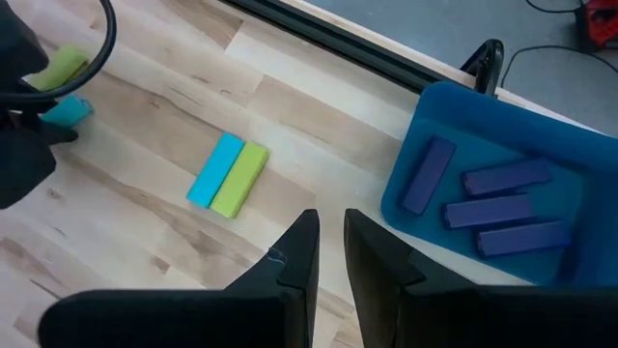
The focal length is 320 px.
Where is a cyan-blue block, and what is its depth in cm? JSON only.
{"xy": [210, 177], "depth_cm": 31.0}
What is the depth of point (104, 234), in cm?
32.4
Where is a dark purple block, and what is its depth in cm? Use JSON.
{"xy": [440, 149], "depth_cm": 29.7}
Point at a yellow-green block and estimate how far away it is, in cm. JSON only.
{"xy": [233, 193], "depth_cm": 30.6}
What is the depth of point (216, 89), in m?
0.34
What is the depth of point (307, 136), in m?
0.32
